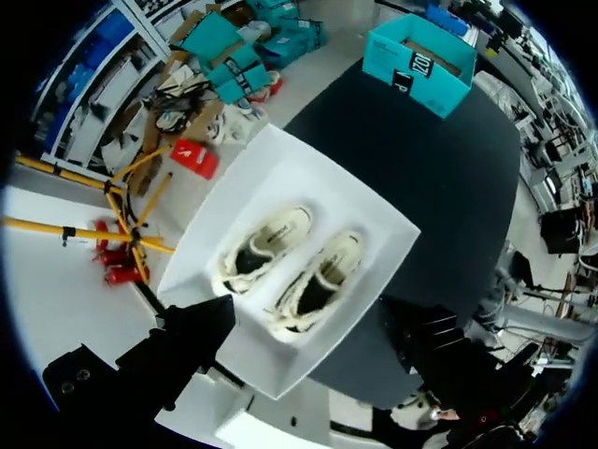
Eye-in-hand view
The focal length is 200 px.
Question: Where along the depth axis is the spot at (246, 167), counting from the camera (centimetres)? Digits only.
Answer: 33.0

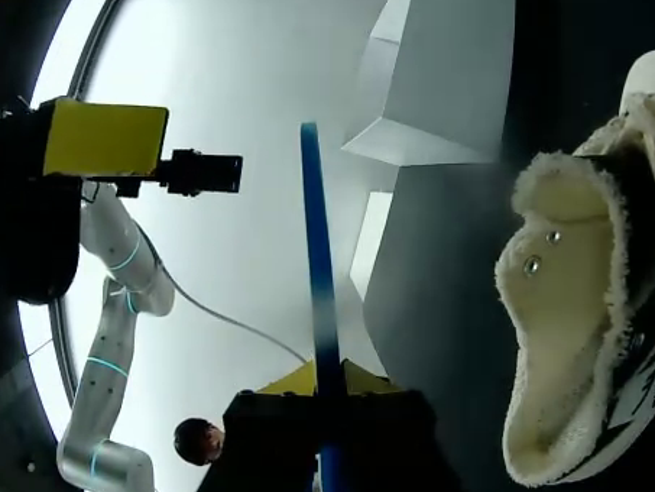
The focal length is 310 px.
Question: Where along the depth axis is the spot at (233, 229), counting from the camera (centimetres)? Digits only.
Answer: 149.2

